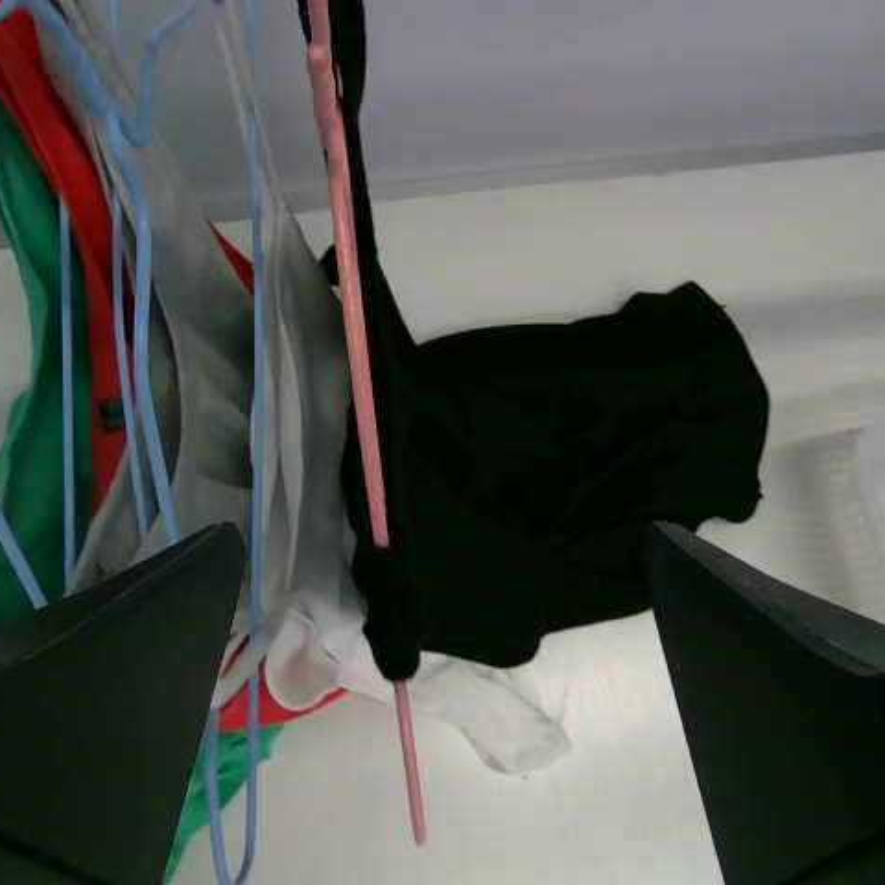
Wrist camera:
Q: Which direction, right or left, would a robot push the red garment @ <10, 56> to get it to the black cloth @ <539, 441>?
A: right
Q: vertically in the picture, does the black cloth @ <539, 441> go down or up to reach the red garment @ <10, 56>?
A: up
